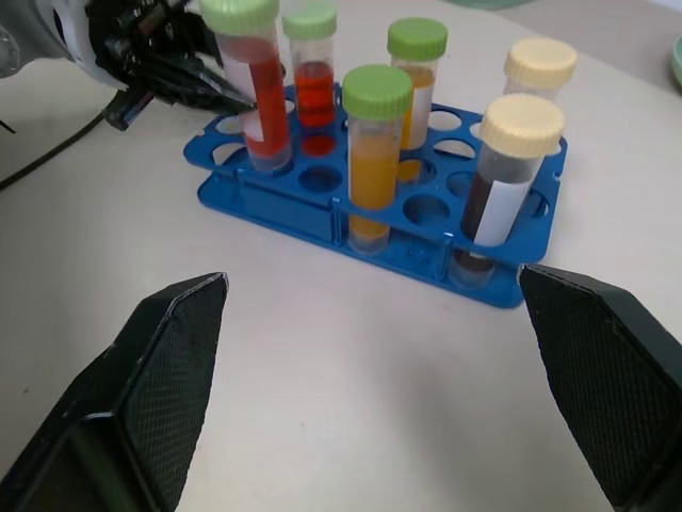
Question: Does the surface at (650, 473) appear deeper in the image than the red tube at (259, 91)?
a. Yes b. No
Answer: b. No

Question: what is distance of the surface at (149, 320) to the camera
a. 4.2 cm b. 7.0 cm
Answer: b. 7.0 cm

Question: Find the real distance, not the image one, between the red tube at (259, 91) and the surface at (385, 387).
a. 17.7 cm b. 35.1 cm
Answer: a. 17.7 cm

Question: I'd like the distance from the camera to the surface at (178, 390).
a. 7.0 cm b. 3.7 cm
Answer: a. 7.0 cm

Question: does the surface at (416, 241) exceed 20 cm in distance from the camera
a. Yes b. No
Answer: a. Yes

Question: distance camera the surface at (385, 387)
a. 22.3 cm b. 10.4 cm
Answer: a. 22.3 cm

